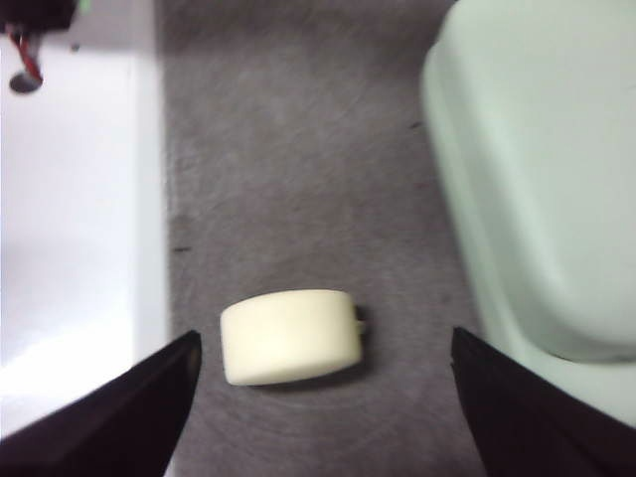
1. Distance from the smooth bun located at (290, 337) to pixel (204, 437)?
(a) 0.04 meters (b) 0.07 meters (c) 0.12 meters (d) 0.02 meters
(b) 0.07 meters
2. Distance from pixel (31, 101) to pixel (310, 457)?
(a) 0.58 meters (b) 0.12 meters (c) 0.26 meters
(c) 0.26 meters
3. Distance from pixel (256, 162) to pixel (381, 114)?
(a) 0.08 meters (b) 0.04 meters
(a) 0.08 meters
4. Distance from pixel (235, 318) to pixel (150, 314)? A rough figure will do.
0.06 meters
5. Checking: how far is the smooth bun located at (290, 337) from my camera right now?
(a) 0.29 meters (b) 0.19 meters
(b) 0.19 meters
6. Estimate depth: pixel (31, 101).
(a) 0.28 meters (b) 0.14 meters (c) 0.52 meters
(a) 0.28 meters
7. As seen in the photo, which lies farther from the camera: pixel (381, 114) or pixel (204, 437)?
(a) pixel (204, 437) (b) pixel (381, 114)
(b) pixel (381, 114)
